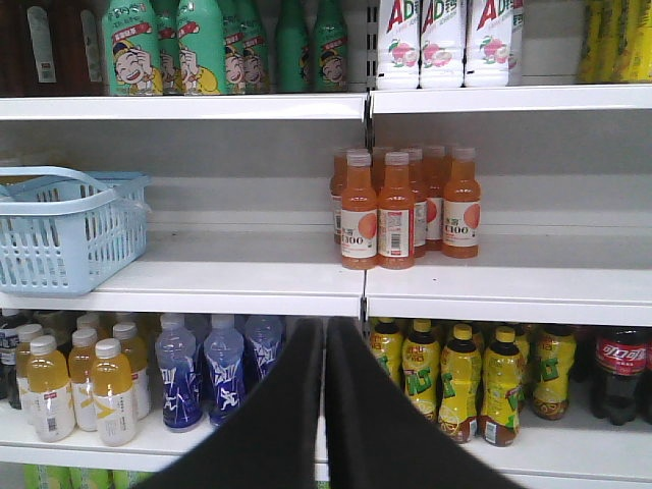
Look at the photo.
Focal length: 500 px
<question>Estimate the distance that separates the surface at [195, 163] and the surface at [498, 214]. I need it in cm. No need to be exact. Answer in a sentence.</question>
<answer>The Euclidean distance from the surface at [195, 163] to the surface at [498, 214] measures 65 centimetres.</answer>
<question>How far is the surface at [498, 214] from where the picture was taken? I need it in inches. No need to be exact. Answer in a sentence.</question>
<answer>The surface at [498, 214] appears at a camera distance of 41 inches.</answer>
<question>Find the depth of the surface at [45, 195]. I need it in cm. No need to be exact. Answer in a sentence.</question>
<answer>The estimated depth of the surface at [45, 195] from the camera is 93 centimetres.</answer>
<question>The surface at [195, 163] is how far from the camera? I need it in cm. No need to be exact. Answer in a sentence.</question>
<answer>The distance between the lens and the surface at [195, 163] is 109 centimetres.</answer>
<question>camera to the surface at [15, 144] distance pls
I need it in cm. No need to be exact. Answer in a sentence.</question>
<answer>The z-distance from the camera to the surface at [15, 144] is 112 centimetres.</answer>
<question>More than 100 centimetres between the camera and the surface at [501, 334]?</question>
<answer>no</answer>
